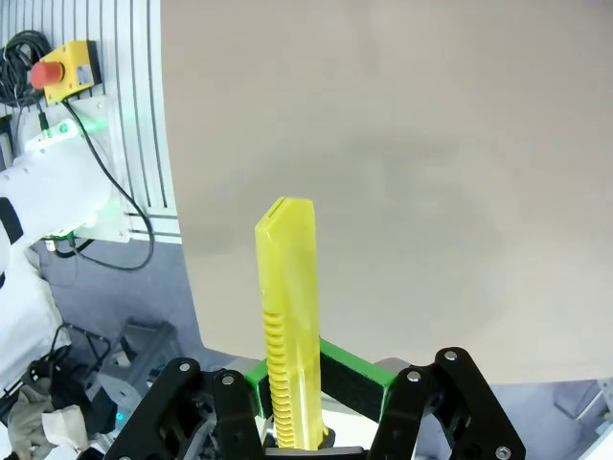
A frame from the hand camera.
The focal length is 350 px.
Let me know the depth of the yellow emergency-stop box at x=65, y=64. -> Its depth is about 35.5 cm.
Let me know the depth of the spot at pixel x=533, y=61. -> Its depth is about 20.5 cm.
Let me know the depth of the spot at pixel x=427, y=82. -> Its depth is about 23.5 cm.
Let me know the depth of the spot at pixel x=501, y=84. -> Its depth is about 22.1 cm.
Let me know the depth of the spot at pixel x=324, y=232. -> Its depth is about 31.0 cm.
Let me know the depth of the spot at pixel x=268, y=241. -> Its depth is about 9.1 cm.
